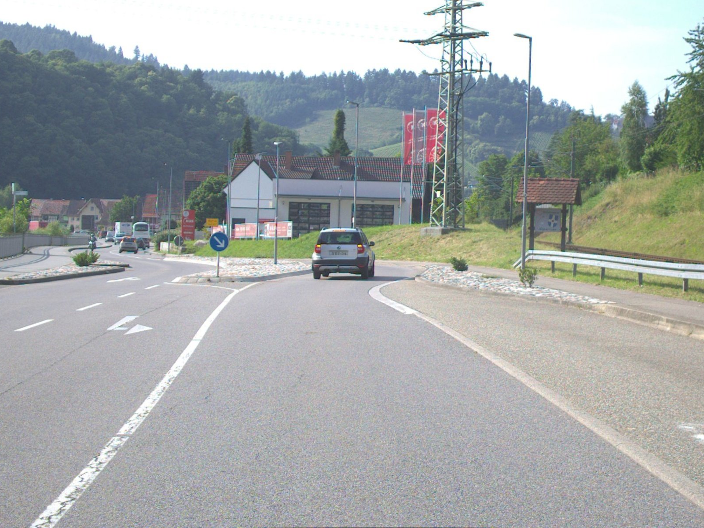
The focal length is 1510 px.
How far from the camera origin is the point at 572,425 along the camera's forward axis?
1161 centimetres

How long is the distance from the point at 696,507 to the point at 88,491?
11.3 feet

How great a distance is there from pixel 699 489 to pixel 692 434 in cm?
225

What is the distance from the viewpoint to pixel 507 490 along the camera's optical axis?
29.1 ft

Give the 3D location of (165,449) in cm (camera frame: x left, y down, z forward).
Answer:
(128, 127, 1039)

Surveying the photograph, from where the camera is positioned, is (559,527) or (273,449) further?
(273,449)

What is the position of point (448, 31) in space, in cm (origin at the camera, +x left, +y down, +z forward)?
(-501, -1196, 7809)

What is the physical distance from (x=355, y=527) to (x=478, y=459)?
2408 mm

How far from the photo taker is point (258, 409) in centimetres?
1259

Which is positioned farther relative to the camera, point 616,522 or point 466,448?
point 466,448

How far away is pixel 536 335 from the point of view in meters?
20.5

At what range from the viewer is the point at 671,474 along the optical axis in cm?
928

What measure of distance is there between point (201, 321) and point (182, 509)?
15100mm

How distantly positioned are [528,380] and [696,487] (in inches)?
234

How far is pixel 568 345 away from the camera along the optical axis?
18.9 meters

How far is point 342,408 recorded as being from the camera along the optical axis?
12.7 metres

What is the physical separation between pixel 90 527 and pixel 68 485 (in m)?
1.26

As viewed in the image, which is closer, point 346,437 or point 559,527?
point 559,527

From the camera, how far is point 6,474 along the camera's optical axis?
9.29 metres

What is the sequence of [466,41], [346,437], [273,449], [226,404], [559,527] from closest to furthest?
1. [559,527]
2. [273,449]
3. [346,437]
4. [226,404]
5. [466,41]

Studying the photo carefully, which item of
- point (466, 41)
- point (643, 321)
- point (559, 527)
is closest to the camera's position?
point (559, 527)

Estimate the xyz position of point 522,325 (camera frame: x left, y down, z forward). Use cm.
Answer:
(-254, 92, 2242)

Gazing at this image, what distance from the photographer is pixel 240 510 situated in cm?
824
